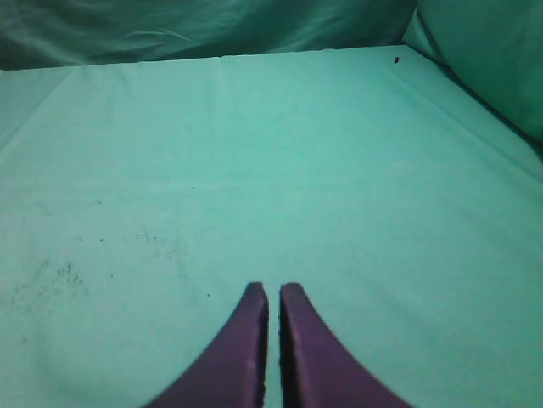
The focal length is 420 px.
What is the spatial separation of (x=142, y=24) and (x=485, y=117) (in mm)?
527

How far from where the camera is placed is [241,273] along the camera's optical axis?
31.4 centimetres

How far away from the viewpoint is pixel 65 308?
297mm

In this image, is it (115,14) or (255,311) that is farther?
(115,14)

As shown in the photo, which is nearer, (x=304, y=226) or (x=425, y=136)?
(x=304, y=226)

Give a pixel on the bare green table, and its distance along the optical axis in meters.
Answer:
[255,169], 0.421 meters

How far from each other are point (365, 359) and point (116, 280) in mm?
188

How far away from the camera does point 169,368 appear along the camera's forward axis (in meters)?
0.26

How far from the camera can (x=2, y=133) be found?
509 millimetres

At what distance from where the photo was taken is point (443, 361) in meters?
0.25

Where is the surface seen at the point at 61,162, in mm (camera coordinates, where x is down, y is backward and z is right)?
(-28, -448, -226)

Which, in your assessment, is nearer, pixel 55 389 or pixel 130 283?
pixel 55 389

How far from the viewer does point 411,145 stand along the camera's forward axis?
1.429 feet

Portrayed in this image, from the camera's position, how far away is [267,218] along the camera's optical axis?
0.36 m

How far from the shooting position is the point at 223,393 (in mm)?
65

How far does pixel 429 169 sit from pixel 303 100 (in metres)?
0.20

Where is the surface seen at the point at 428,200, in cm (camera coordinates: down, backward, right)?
(1.0, -36.7, 13.6)

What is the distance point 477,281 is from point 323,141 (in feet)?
0.71
